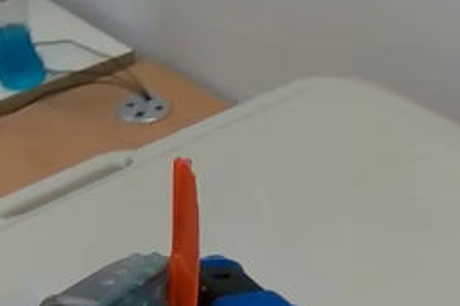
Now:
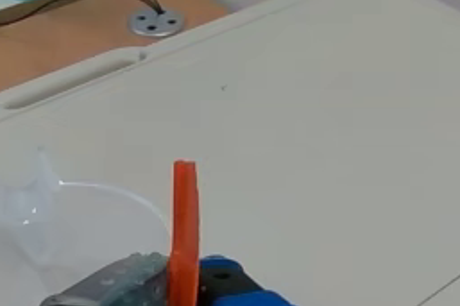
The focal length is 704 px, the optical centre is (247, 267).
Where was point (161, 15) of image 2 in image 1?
[149, 101]
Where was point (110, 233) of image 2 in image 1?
out of view
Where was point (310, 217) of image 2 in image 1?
out of view
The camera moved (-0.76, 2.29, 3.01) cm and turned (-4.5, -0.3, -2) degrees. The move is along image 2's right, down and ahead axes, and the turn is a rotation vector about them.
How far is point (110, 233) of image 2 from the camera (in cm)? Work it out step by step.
In image 1: out of view, so can't triangulate
Depth by eye ~ 37.0 cm
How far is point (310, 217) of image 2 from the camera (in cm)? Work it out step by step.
In image 1: out of view, so can't triangulate
Depth by eye ~ 38.3 cm
